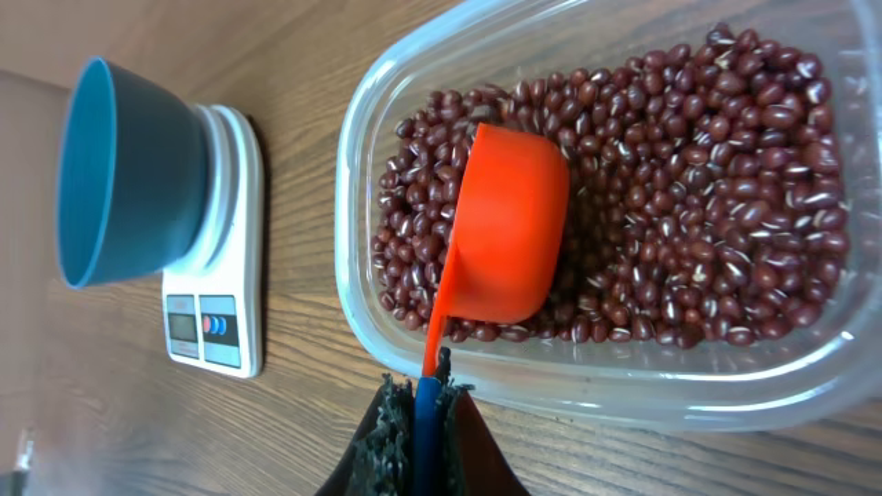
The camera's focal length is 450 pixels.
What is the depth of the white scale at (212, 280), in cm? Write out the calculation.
Actual span ≈ 21.0 cm
Opposite edges: (212, 106), (212, 369)
Span in the image = 369 - 106 = 263 px
Distance = focal length · actual span / span in the image = 450 · 21.0 / 263 = 35.9 cm
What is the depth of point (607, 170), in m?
0.149
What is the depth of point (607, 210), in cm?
14.9
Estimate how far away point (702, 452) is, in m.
0.153
